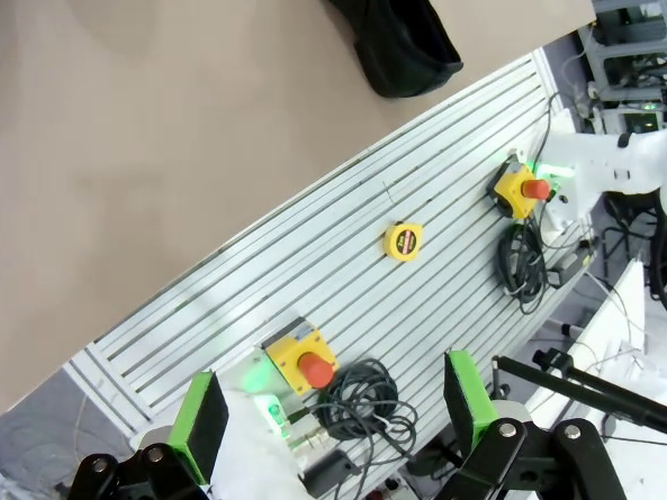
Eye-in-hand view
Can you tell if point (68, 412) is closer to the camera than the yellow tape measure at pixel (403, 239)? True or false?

False

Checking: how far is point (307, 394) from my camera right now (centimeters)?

59.4 cm

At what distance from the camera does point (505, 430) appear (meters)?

0.089 m

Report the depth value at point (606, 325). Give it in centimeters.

85.6 cm

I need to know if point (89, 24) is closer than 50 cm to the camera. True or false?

True

